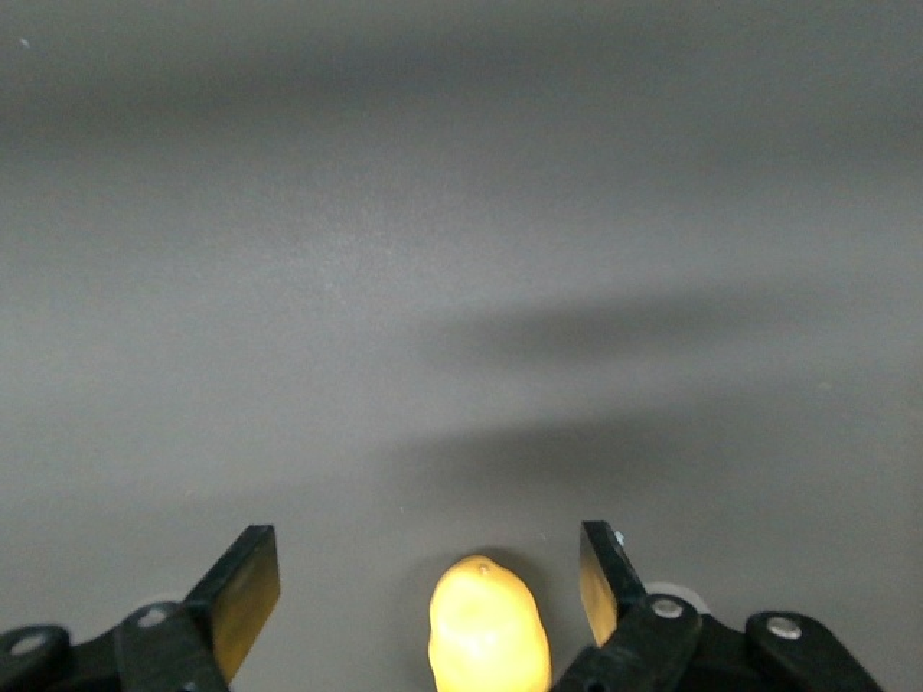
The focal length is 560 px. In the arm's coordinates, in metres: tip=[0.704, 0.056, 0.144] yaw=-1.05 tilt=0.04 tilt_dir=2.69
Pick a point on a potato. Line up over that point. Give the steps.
Potato: at (491, 643)
Going straight down, the gripper lands at: (457, 434)
Offset right in the picture: about 0.018 m
Offset up in the picture: about -0.098 m
Picture right, in the arm's axes = (cos(yaw), sin(yaw)) = (cos(-1.05), sin(-1.05)) = (0.498, -0.867)
Picture up, in the arm's axes = (-sin(yaw), cos(yaw)) = (0.867, 0.498)
Move = offset right * picture right + offset up * picture up = 0.018 * (0.498, -0.867) + (-0.098) * (0.867, 0.498) = (-0.076, -0.064) m
Goal = tip + move = (0.704, 0.056) + (-0.076, -0.064) = (0.628, -0.008) m
Distance to move = sqrt((-0.076)^2 + (-0.064)^2) = 0.099 m
Lined up already (within 0.02 m)? 0.099 >= 0.02, so no
